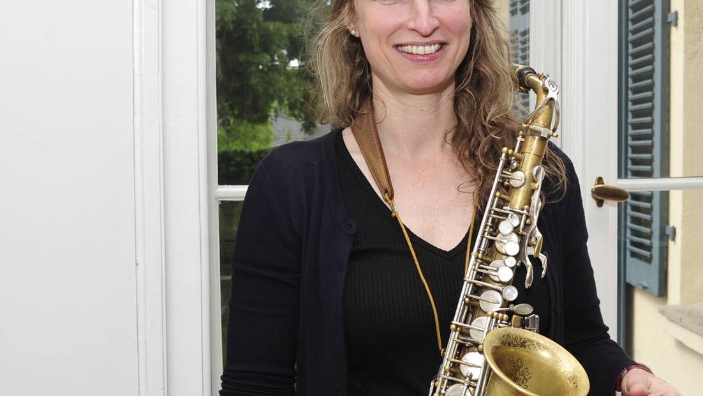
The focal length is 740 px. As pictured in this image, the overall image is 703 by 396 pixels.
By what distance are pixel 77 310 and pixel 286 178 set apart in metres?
0.47

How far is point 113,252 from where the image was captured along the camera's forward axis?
1.34 m

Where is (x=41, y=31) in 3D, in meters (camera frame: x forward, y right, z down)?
(1.29, -0.53, -0.29)

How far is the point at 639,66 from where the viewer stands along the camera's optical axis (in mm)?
1886

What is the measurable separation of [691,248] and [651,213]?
17cm

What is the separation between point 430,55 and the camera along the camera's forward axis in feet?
3.92

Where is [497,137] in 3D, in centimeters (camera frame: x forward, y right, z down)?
(129, 25, -11)

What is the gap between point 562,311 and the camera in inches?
48.9

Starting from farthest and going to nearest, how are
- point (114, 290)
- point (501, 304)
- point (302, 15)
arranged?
point (302, 15)
point (114, 290)
point (501, 304)

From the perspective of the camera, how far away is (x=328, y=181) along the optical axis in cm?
120

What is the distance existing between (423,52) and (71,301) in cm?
75

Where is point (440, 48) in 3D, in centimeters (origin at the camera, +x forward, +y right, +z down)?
(120, 14, -24)

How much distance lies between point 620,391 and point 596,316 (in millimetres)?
153

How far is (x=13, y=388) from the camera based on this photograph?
1295 mm

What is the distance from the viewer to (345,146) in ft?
4.16

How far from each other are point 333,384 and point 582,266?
51cm

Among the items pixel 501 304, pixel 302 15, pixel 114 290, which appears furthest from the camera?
pixel 302 15

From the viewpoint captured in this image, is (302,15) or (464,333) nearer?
(464,333)

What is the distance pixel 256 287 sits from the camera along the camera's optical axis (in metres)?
1.14

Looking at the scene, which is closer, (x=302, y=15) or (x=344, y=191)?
(x=344, y=191)

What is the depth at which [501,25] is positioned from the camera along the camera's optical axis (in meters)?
1.38

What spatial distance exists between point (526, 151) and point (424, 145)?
0.18 m
